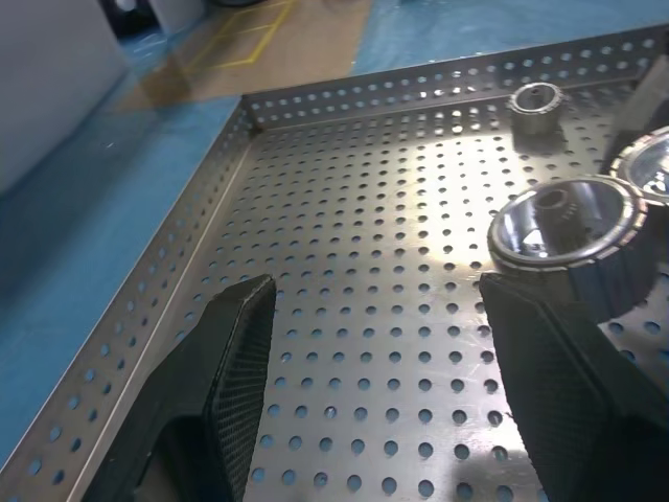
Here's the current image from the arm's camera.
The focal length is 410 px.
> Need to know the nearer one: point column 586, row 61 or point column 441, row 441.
Point column 441, row 441.
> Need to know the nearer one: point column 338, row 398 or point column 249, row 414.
Point column 249, row 414.
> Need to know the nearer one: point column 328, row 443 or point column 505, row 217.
Point column 505, row 217.
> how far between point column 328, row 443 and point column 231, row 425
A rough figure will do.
13 cm.
